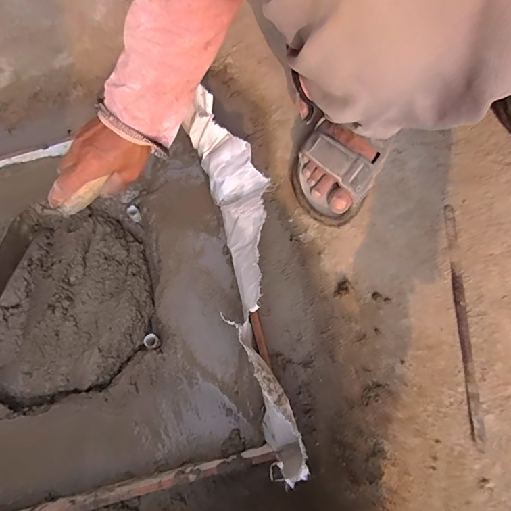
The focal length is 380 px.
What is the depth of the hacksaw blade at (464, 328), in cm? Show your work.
Edge pixels: (445, 204), (481, 451)
True size ≈ 32.0 cm
Size in the image = √((481 - 445)² + (451 - 204)²) = 250 px
Distance from the camera = focal length · true size / size in the image = 380 · 32.0 / 250 = 48.6 cm
